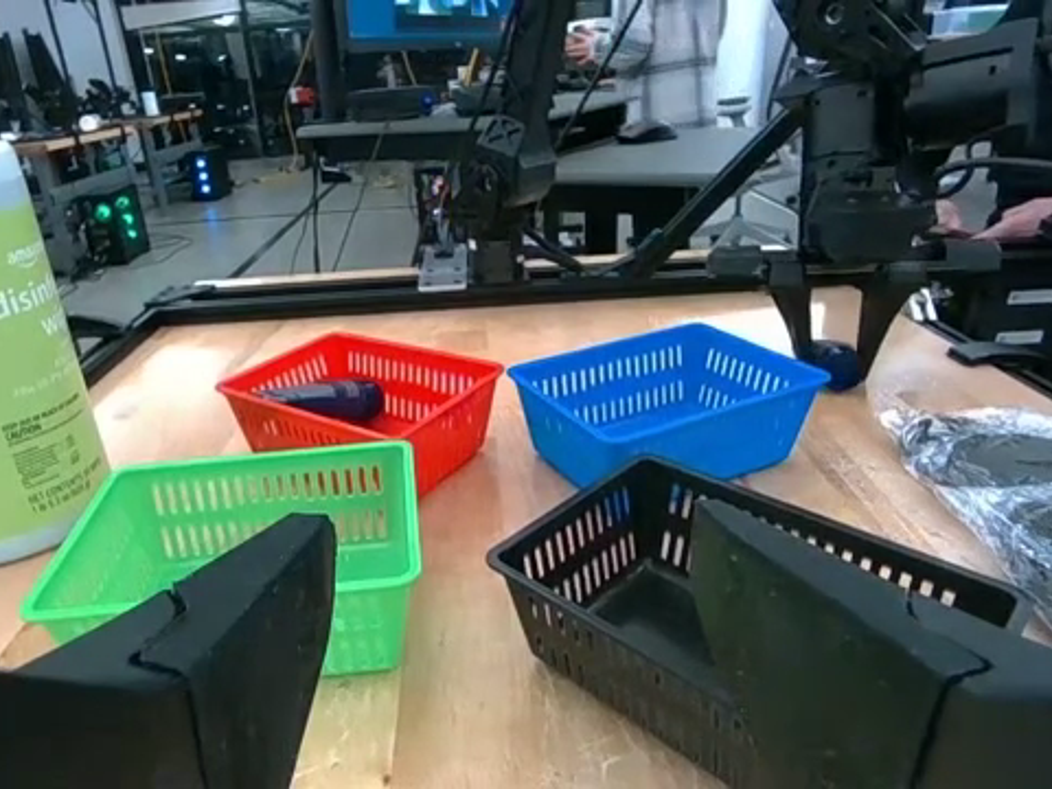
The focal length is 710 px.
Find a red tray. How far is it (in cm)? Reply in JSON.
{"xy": [408, 369], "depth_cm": 51.6}
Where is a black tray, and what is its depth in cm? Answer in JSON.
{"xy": [595, 566], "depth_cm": 33.6}
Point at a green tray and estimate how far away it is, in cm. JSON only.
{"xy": [176, 511], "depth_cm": 37.7}
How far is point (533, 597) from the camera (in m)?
0.282
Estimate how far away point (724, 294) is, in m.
0.773
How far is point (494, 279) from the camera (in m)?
0.775
